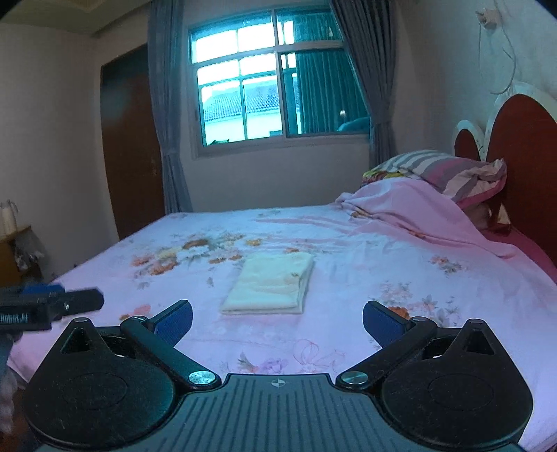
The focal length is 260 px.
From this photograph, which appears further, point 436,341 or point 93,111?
point 93,111

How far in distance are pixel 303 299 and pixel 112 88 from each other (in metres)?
3.052

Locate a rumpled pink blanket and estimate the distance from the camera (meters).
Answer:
[417,212], 0.855 meters

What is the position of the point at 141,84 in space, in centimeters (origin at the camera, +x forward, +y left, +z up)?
(204.1, 141.6, 161.9)

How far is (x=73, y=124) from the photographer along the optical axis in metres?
1.907

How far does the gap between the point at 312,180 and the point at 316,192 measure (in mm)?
110

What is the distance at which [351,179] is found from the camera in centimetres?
208.0

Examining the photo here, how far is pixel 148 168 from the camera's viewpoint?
232.3cm

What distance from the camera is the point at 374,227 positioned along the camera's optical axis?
3.144 feet

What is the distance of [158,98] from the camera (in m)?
1.940

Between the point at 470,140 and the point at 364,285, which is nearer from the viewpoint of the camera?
the point at 364,285

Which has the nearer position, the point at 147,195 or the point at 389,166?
the point at 389,166

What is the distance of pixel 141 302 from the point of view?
2.059 feet

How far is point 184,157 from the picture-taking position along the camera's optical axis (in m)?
2.257

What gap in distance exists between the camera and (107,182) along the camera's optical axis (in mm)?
2468

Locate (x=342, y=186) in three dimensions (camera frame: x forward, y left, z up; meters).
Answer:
(2.109, -0.539, 0.463)

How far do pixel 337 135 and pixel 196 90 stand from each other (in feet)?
4.601

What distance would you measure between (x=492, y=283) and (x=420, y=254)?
0.266m
